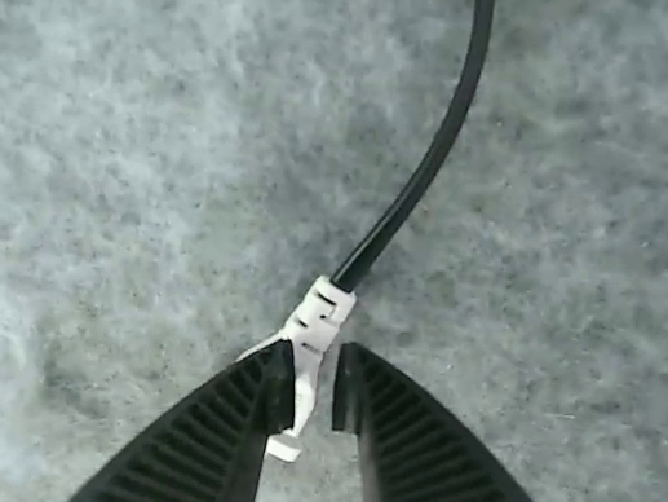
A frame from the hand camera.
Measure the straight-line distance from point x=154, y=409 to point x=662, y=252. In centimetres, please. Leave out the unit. 12.0
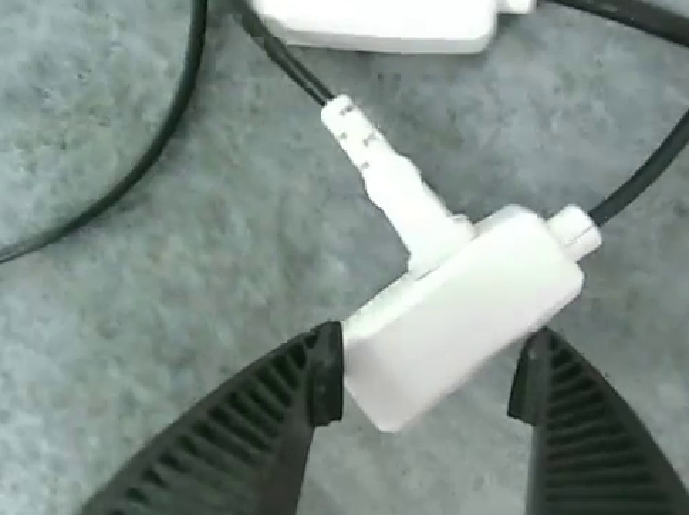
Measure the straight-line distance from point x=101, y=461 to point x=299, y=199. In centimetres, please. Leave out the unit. 9.0
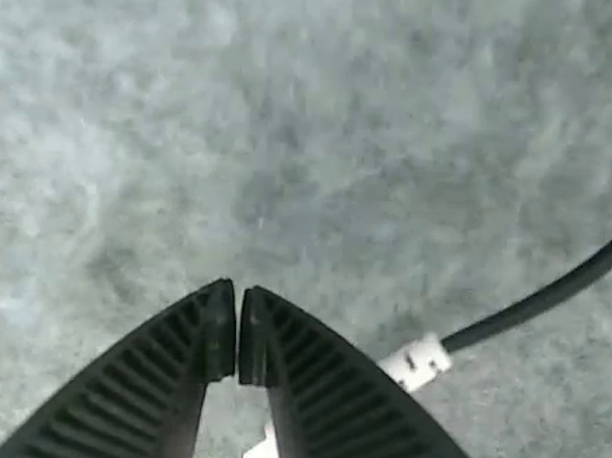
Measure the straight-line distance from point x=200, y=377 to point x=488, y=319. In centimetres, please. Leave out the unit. 6.8
